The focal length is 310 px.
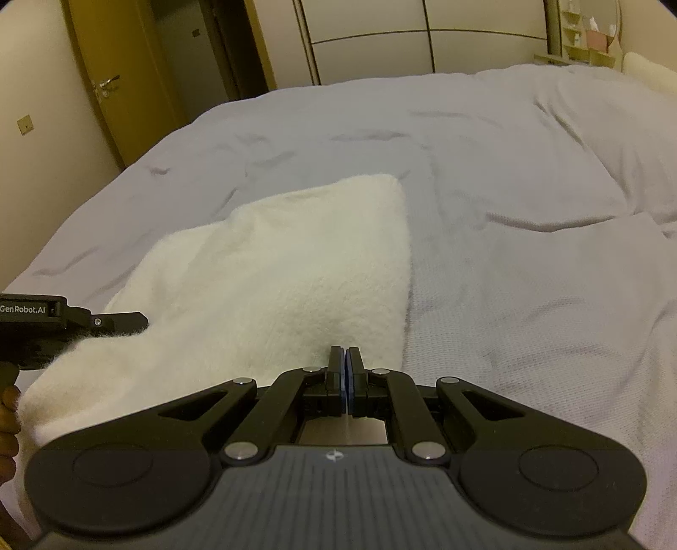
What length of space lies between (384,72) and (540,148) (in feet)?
4.996

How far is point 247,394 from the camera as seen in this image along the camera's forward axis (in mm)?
85

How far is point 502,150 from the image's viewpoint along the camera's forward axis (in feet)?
1.310

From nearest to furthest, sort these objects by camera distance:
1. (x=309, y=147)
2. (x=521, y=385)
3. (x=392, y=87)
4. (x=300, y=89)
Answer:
(x=521, y=385) < (x=309, y=147) < (x=392, y=87) < (x=300, y=89)

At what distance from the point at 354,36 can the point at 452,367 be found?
6.235 ft

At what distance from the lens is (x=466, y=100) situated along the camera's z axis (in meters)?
0.587

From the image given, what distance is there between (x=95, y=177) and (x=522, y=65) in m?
1.944

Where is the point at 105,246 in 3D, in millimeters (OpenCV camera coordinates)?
(-379, -75, 405)

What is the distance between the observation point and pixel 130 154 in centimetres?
126.7

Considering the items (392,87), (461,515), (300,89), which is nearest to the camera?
(461,515)

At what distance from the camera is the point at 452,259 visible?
0.256m

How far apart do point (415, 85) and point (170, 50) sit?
2423 mm

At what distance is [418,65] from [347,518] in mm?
2010

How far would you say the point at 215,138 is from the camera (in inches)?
24.03

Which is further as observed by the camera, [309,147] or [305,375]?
[309,147]

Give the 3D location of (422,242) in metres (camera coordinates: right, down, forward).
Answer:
(0.080, -0.045, 0.278)

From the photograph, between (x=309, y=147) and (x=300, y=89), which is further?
(x=300, y=89)

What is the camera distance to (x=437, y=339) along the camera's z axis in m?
0.198

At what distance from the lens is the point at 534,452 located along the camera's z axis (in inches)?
1.93

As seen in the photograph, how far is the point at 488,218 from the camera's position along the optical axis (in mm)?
295

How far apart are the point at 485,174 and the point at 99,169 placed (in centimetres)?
169.0

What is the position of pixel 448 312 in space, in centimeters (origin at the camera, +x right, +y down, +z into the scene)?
(8.1, 1.5, 21.4)

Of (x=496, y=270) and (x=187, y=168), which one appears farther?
(x=187, y=168)
